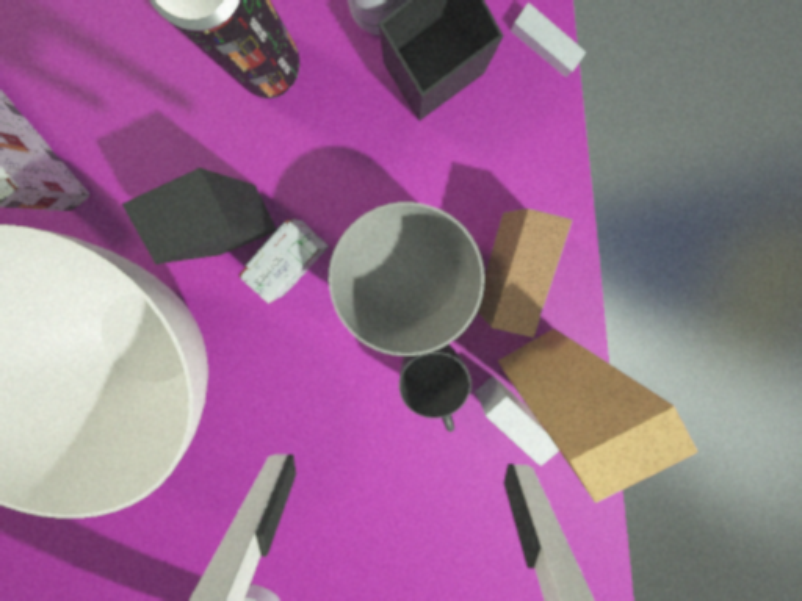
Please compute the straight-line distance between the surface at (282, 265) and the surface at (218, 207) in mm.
77 mm
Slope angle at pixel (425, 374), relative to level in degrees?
1 deg
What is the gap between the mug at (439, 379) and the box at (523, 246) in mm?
44 mm
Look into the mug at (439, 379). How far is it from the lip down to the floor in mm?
60 mm
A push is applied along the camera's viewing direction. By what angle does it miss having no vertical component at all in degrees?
78 deg
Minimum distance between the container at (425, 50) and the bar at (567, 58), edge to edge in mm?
39 mm
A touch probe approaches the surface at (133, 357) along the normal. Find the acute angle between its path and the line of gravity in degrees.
0 deg
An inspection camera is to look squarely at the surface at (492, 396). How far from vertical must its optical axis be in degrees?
89 deg
